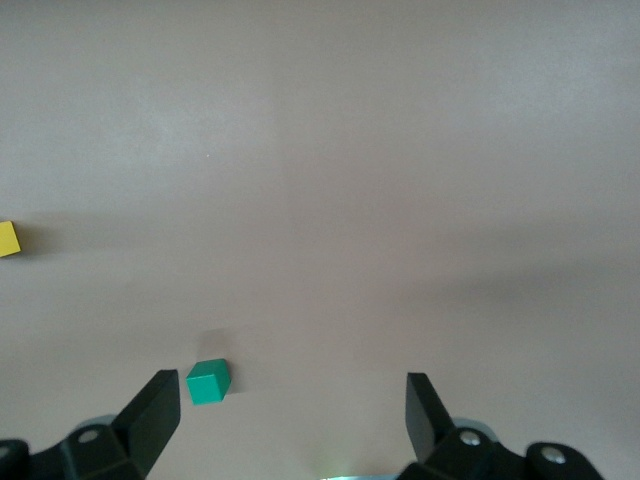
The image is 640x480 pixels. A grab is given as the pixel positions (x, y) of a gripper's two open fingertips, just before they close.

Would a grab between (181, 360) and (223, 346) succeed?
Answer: No

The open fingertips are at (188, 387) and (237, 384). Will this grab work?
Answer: Yes

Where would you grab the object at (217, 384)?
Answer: [[184, 376], [235, 392]]

